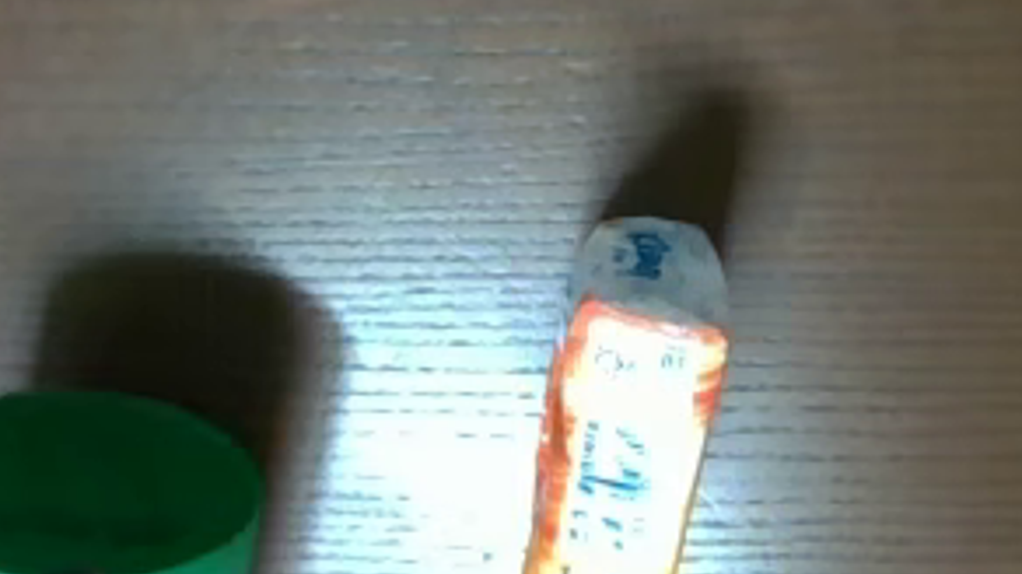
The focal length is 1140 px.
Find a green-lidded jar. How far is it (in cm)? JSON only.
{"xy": [54, 481], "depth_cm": 21.1}
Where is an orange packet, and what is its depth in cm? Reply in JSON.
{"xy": [635, 379], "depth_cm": 18.6}
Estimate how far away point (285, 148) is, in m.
0.232
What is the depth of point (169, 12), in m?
0.224
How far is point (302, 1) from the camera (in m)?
0.223
